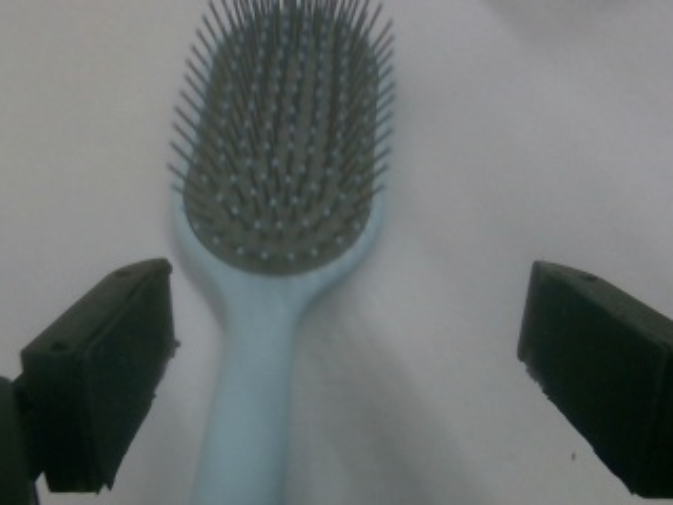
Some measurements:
Find the distance between the point at (135, 287) and the hairbrush near (274, 211). Report lengths in millimetres. -> 73
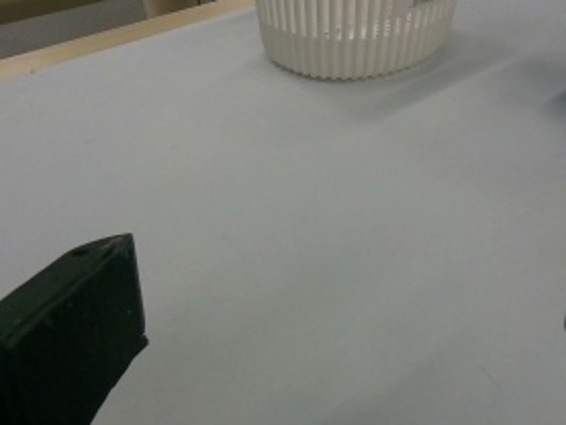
Find the distance between the basket near (356, 23) and the point at (473, 250). Report lengths in millimetres. -> 165
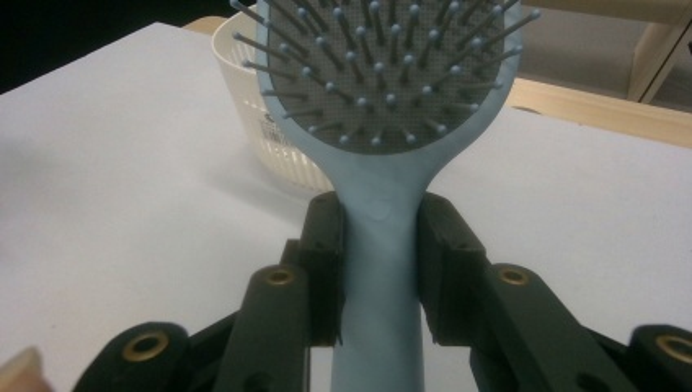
Find the distance between the point at (268, 338) and the pale blue hairbrush near (384, 123). Report lengths in millimetres. -> 56
